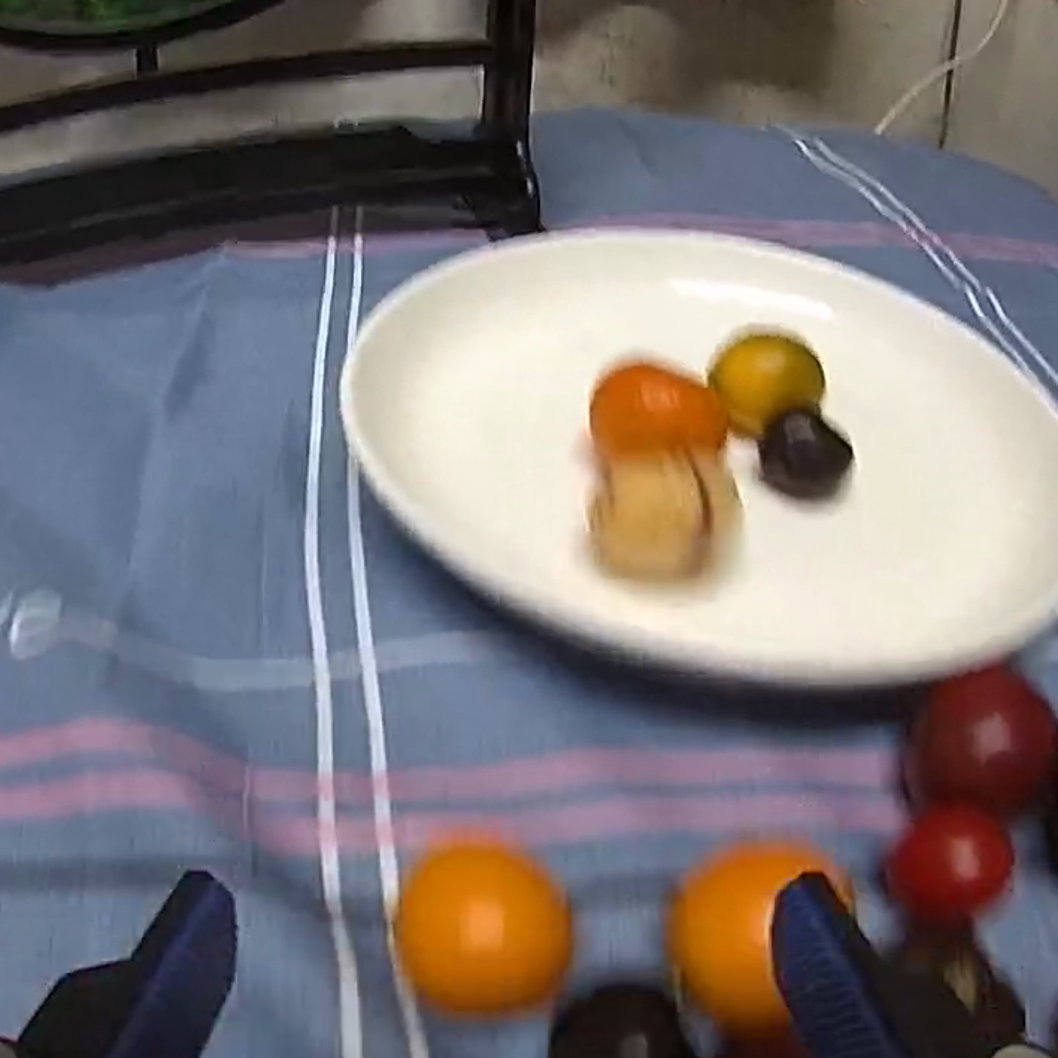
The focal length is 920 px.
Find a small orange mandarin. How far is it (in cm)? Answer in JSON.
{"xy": [487, 924], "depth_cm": 16.7}
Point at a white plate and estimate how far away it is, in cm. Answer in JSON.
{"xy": [960, 533], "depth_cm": 28.1}
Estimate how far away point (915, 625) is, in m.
0.251
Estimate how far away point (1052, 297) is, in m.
0.403
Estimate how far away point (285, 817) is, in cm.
21.2
